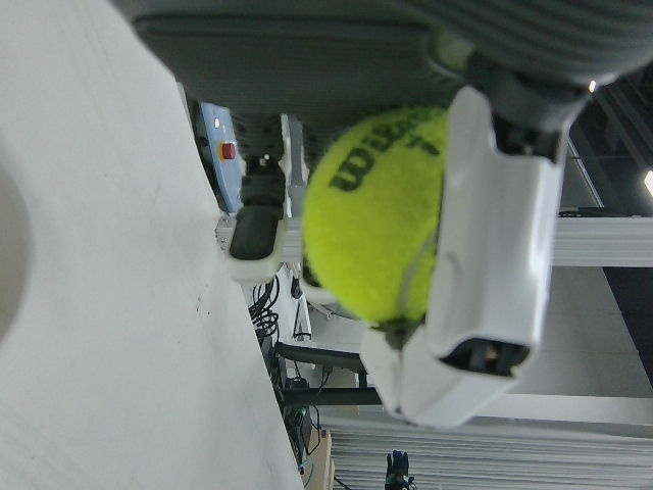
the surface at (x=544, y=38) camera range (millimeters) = 60
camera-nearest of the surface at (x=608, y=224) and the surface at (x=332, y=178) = surface at (x=332, y=178)
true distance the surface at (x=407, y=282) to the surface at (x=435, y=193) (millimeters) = 21
